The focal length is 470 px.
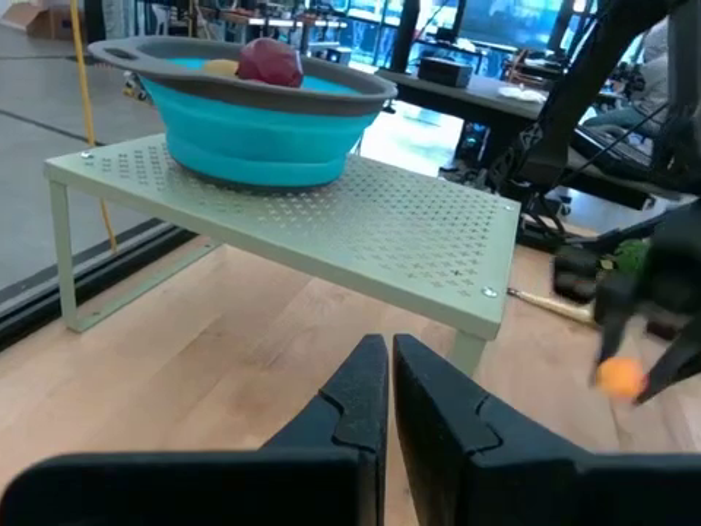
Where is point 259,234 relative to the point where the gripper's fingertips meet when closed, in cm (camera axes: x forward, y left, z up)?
(17.4, 6.3, 3.7)

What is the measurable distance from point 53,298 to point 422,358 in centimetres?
41.3

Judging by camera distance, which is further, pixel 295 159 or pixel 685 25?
pixel 685 25

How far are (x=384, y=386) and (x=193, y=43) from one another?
0.41 m

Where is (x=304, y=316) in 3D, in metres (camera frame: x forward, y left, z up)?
(0.478, 0.047, -0.054)

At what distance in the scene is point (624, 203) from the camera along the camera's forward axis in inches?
41.44

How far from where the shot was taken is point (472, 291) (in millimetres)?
269

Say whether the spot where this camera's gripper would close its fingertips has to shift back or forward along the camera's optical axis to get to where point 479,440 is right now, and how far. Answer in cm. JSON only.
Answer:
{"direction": "back", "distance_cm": 4.9}

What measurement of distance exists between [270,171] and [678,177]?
0.36 metres

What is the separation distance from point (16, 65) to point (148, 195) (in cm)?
553.7

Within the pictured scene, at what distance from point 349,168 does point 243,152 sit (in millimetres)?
134

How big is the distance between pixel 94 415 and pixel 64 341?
0.09m

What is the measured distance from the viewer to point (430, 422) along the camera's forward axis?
74 mm

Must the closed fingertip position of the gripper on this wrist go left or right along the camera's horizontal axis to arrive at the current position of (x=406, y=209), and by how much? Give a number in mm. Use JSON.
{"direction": "right", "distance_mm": 34}

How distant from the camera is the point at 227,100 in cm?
27.8

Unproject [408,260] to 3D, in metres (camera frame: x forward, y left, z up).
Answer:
(0.289, -0.035, 0.001)

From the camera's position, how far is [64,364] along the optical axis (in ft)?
1.18

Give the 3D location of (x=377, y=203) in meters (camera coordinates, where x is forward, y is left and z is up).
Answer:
(0.361, -0.020, 0.045)

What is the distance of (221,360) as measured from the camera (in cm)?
39.9

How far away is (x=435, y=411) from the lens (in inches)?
2.79

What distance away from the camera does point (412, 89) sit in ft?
3.96

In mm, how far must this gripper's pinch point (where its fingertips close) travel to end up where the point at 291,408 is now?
280

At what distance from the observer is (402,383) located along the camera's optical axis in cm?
9.0

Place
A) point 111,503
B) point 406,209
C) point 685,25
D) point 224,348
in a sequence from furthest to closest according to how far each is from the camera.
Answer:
point 685,25 > point 224,348 > point 406,209 > point 111,503

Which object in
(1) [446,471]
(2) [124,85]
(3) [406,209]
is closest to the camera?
(1) [446,471]

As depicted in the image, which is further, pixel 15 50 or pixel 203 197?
pixel 15 50

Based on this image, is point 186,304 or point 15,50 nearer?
point 186,304
